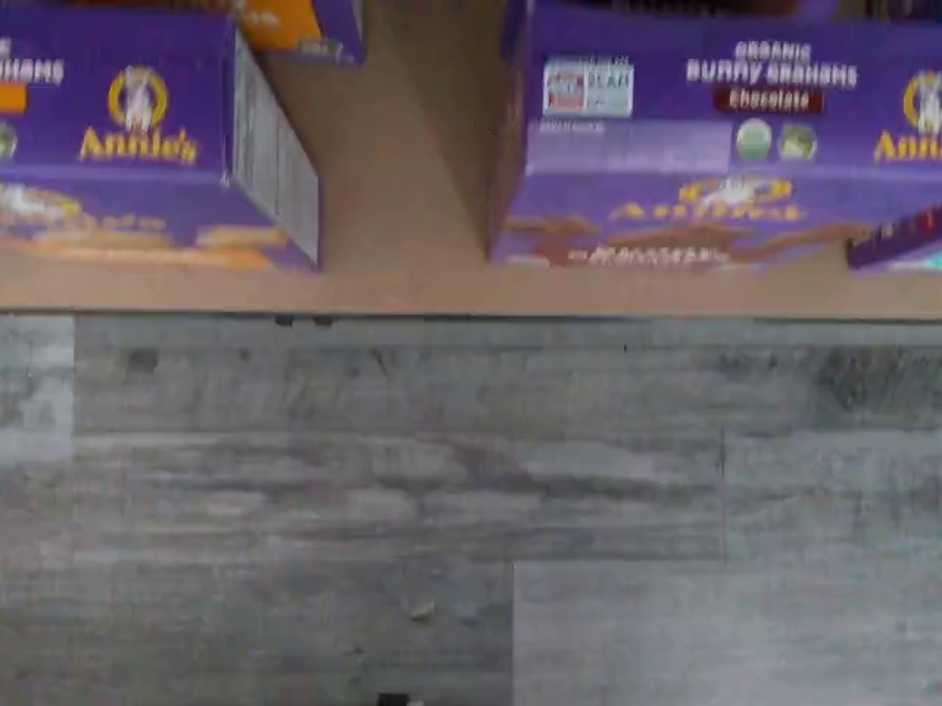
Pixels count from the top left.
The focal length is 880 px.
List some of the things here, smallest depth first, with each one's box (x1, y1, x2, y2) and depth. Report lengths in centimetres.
- purple cracker box: [0, 7, 319, 269]; 24.2 cm
- purple cracker box: [492, 4, 942, 268]; 24.8 cm
- purple cracker box: [846, 207, 942, 272]; 39.3 cm

